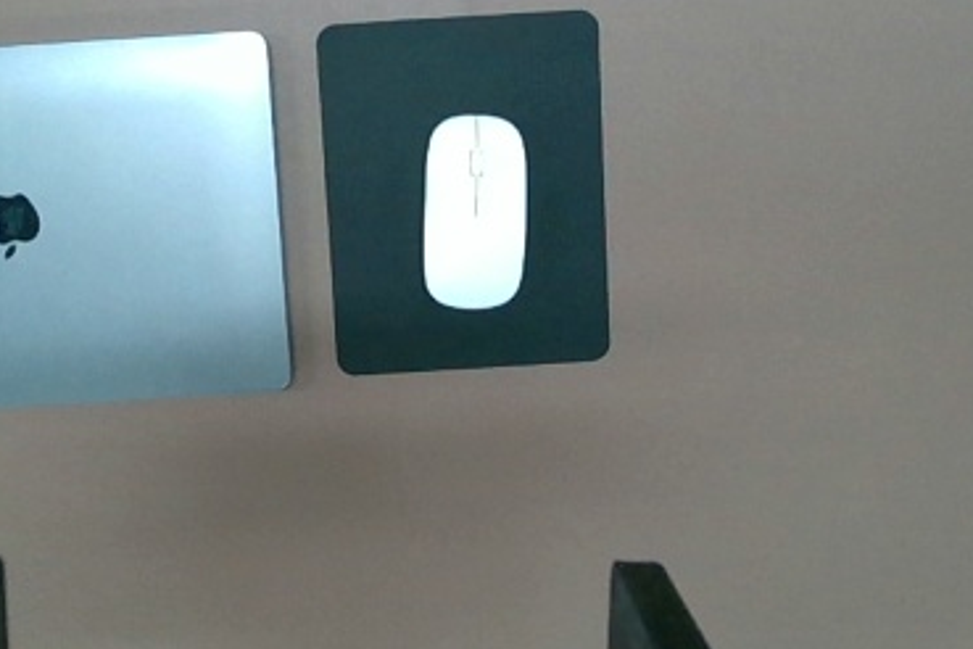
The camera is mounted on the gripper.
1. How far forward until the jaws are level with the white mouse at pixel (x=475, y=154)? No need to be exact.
0.44 m
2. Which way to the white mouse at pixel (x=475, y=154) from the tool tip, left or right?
right
